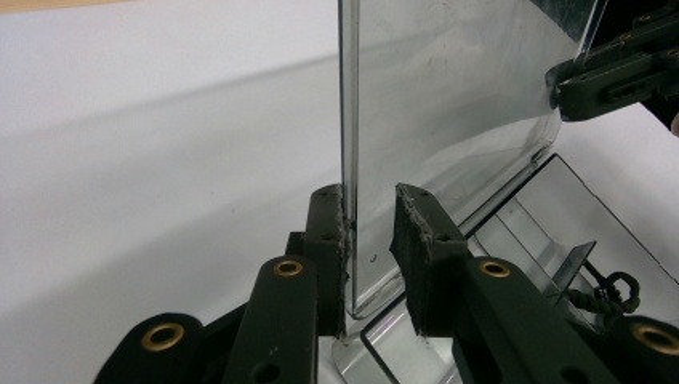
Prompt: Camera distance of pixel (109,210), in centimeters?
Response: About 15.5 cm.

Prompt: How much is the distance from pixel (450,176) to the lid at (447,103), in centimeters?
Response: Close to 4.2 cm.

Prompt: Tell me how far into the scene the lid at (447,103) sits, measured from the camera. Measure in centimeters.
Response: The depth is 11.0 cm.

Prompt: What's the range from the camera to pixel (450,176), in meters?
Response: Maybe 0.144 m.

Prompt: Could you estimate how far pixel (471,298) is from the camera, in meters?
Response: The depth is 0.065 m.

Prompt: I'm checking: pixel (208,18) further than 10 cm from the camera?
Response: Yes

